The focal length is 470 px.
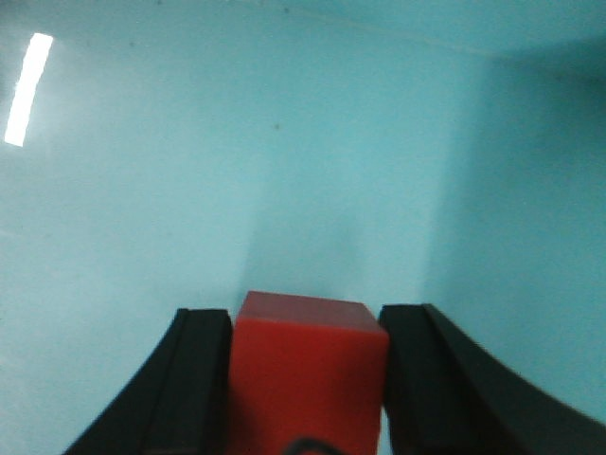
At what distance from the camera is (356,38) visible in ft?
0.51

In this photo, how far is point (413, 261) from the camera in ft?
0.51

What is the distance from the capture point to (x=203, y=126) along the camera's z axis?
0.15 m

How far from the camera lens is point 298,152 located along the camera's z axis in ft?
0.51

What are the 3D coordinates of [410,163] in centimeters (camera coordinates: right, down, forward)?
(3.6, -1.6, 15.7)

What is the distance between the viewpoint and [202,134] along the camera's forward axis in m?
0.15

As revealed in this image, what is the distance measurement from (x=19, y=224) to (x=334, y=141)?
10.3 cm

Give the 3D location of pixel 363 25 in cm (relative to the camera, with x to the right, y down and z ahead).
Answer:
(1.9, -6.1, 15.4)

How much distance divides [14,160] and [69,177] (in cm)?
1.7

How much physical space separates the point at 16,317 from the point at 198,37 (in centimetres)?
10.5

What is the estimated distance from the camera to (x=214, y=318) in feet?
0.35

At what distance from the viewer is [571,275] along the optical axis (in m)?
0.16

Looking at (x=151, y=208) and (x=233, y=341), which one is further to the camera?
(x=151, y=208)

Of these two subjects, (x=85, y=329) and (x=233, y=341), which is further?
(x=85, y=329)

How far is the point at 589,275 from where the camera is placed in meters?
0.16

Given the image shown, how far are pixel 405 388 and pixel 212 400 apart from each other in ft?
0.12

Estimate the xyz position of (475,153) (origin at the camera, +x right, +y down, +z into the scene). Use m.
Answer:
(0.058, -0.019, 0.158)

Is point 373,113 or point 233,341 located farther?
point 373,113

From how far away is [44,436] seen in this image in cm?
14.6

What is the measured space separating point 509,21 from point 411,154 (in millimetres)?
48

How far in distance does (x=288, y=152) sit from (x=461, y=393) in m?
0.09
